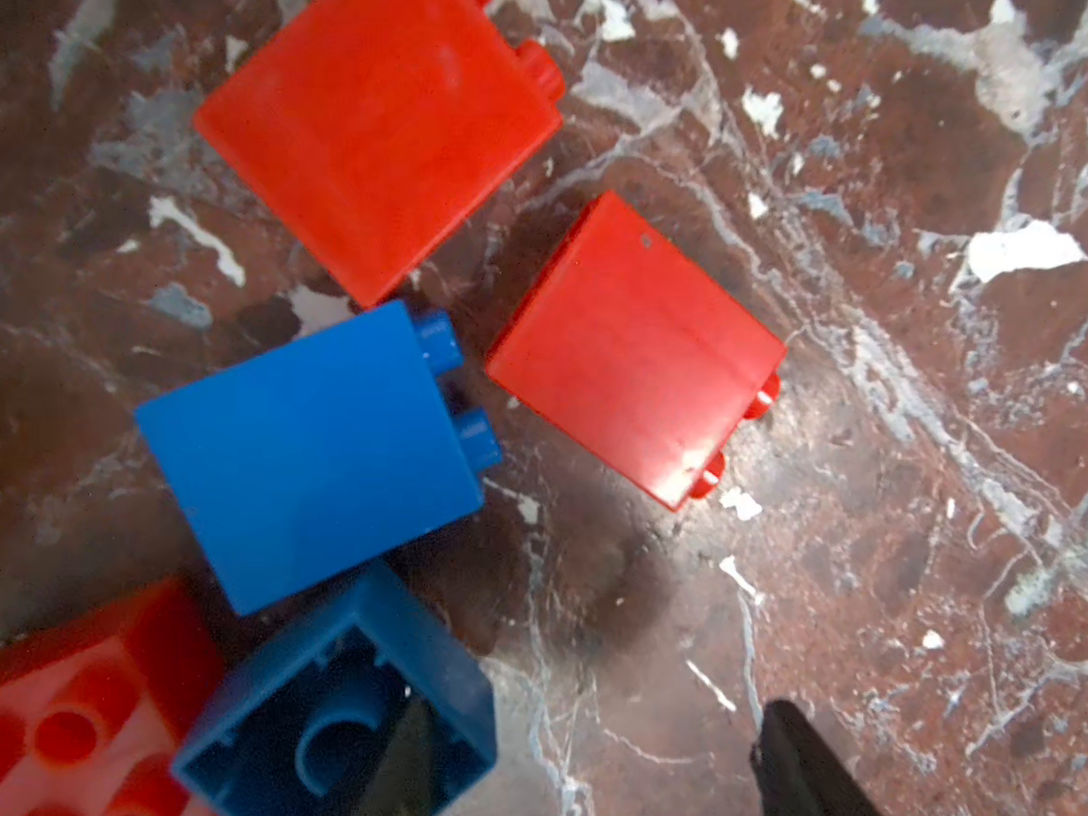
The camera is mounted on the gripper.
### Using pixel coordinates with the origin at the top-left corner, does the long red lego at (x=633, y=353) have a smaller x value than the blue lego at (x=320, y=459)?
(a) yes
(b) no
(b)

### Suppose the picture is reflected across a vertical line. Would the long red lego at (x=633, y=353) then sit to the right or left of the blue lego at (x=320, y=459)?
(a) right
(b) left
(b)

